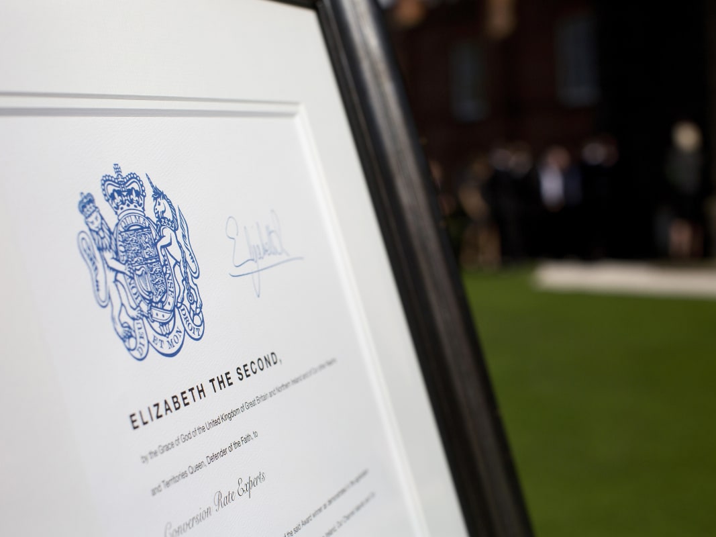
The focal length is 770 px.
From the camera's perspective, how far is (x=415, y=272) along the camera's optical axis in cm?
69

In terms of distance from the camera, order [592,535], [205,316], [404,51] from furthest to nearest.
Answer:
[404,51]
[592,535]
[205,316]

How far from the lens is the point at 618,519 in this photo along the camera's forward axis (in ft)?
8.43

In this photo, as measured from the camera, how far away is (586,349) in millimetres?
4929

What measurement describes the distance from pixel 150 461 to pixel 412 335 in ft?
0.99

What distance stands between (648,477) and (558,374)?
1522 mm

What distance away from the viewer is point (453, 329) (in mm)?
697

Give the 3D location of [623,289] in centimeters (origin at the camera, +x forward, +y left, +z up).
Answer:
(729, -253, -20)

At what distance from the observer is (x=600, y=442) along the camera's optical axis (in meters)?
3.27

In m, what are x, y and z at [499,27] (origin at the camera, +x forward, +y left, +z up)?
(11.76, -2.17, 3.70)

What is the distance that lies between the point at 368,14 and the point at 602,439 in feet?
9.82

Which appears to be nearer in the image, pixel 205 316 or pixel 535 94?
pixel 205 316

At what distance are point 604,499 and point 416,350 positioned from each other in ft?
7.59

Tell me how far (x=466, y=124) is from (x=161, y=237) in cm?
1511

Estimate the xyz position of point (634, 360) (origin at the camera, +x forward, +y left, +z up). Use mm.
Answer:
(4571, -1648, -546)

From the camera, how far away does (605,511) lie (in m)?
2.63

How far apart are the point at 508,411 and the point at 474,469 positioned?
10.5 feet

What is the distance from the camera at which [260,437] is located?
53 centimetres

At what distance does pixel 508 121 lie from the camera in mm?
14264

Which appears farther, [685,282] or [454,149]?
[454,149]

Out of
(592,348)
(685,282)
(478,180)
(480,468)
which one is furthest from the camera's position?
(478,180)

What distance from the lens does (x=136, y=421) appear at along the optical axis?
0.45 metres

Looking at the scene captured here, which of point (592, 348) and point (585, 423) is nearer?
point (585, 423)
